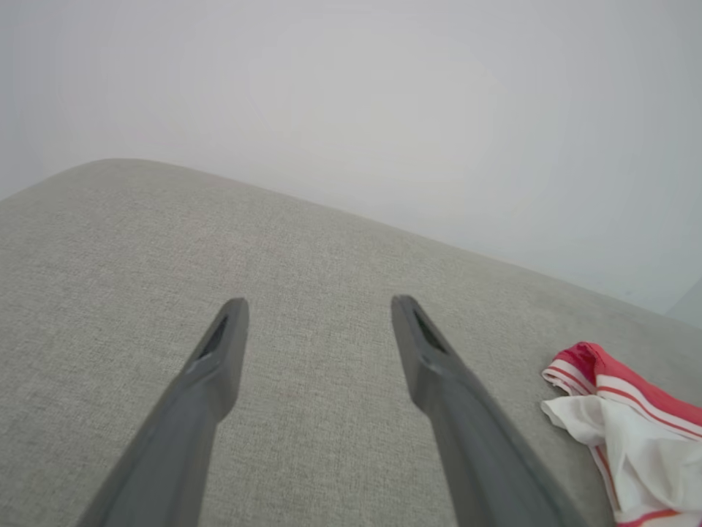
Of the pair pixel 1,344 and pixel 407,223, the one farther out is pixel 407,223.
From pixel 499,145 to pixel 172,35 it is 52.7 cm.
Compared with pixel 123,285, pixel 172,35 is farther from the lens by 24.7 cm.
By my estimate, pixel 499,145 is 58.1 cm from the camera.
